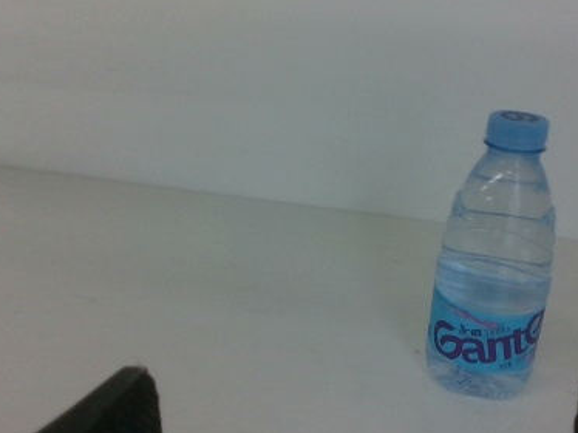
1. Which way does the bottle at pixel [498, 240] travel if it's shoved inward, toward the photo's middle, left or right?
left
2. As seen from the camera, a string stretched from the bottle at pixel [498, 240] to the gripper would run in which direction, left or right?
left
